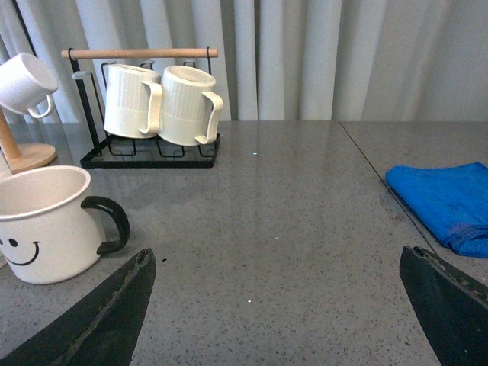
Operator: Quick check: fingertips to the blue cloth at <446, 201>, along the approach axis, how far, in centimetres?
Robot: 23.9 cm along the approach axis.
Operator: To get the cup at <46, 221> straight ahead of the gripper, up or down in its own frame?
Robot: The gripper should go down.
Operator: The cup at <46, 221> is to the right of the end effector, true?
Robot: No.
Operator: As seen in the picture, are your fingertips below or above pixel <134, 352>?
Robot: The fingertips appear above pixel <134, 352> in the picture.
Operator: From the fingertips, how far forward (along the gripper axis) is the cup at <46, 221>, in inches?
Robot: Still 5.1 in.
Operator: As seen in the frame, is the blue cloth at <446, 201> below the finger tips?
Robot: No.
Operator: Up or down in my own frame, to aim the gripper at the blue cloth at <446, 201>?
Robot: You'd move down.
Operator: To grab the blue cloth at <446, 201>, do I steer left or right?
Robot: Going by the photo, right.
